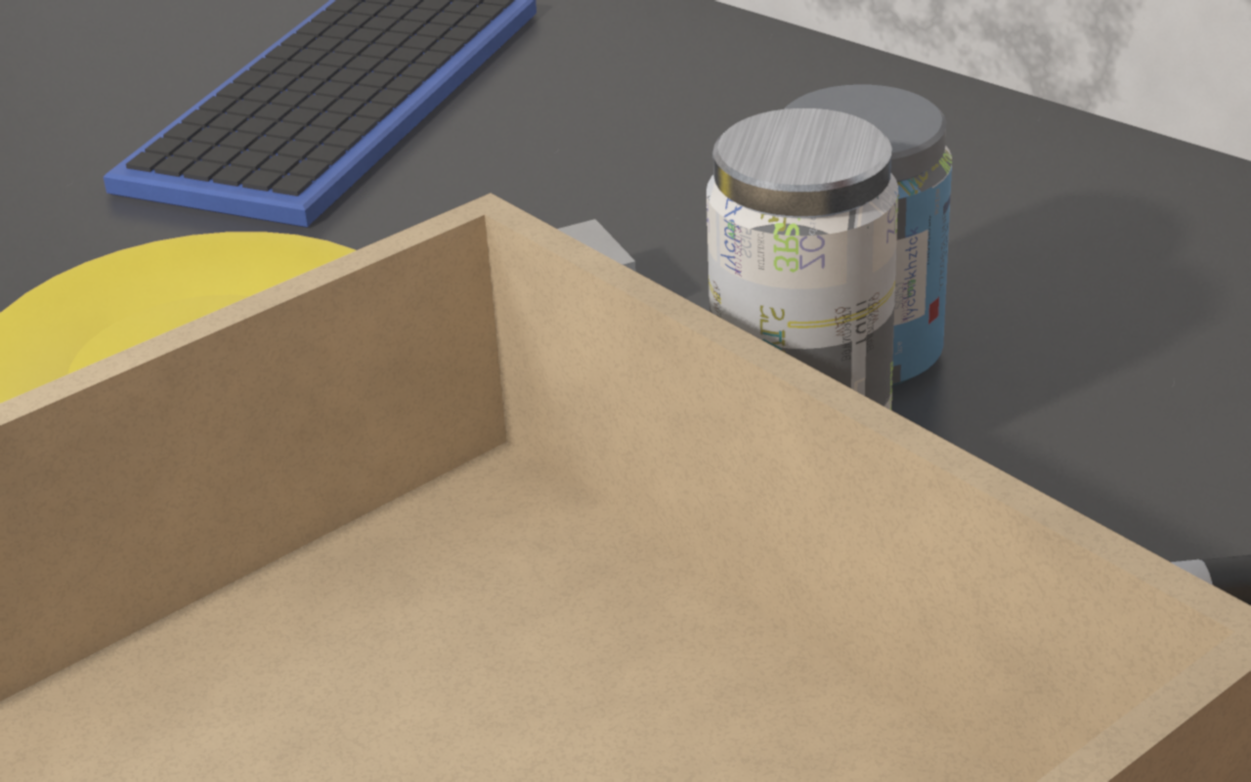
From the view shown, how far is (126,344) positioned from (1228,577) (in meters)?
0.54

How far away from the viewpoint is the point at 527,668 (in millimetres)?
790

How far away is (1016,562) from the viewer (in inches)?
26.71

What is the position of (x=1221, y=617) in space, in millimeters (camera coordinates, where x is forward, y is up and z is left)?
(619, -69, -182)

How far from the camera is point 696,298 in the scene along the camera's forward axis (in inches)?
40.23

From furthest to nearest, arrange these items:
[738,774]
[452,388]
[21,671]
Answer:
1. [452,388]
2. [21,671]
3. [738,774]

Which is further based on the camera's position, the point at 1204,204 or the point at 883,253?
the point at 1204,204

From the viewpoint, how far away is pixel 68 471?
0.77 m

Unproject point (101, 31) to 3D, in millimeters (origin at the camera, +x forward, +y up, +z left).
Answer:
(1341, 237, 347)

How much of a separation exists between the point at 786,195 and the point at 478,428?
0.630ft

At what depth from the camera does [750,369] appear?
752 mm

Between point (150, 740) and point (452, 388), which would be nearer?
point (150, 740)

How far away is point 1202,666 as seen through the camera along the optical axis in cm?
60.1

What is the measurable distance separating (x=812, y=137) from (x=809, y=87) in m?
0.40

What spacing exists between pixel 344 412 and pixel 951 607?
275 mm

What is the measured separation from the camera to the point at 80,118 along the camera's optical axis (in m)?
1.23

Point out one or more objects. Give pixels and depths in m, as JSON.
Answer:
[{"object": "jar", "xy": [808, 241], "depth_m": 0.803}]

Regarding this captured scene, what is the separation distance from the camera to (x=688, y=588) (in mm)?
826
